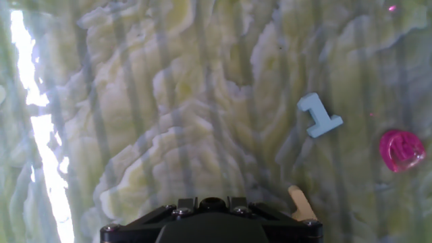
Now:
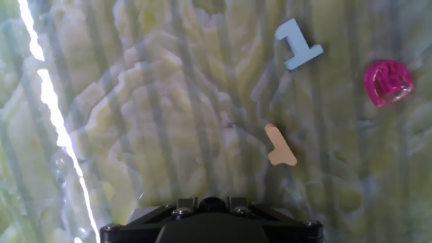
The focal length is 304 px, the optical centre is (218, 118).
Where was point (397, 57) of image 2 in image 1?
[409, 127]
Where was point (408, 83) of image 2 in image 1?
[421, 151]
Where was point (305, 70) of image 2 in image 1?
[326, 137]
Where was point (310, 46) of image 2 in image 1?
[331, 117]
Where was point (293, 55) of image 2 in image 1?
[314, 123]
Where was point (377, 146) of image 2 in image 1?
[393, 208]
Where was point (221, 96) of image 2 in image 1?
[248, 158]
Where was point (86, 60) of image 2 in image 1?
[124, 124]
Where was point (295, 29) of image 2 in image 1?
[318, 102]
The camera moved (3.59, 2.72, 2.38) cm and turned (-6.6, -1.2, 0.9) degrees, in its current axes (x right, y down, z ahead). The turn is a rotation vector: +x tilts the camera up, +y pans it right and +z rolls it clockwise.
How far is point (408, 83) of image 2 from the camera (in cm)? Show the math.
Same point in image 1: (421, 151)
Lens distortion: small
Corrected for the turn = (421, 151) rotated by (6.6, 1.2, -0.9) degrees = (429, 113)
Shift in y = 113 - 83 = 30 px
Pixels from centre = 113 - 118 = -5 px
Depth = (focal length × move down - pixels from centre × move ahead) / shift = (304 × 2.72 - (-5) × 2.38) / 30 = (826.88 - (-11.9)) / 30 = 838.78 / 30 = 28.0 cm
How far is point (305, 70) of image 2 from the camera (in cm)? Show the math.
Same point in image 1: (326, 137)
Lens distortion: small
Corrected for the turn = (326, 137) rotated by (6.6, 1.2, -0.9) degrees = (333, 100)
Shift in y = 100 - 70 = 30 px
Pixels from centre = 100 - 118 = -18 px
Depth = (focal length × move down - pixels from centre × move ahead) / shift = (304 × 2.72 - (-18) × 2.38) / 30 = (826.88 - (-42.84)) / 30 = 869.72 / 30 = 29.0 cm
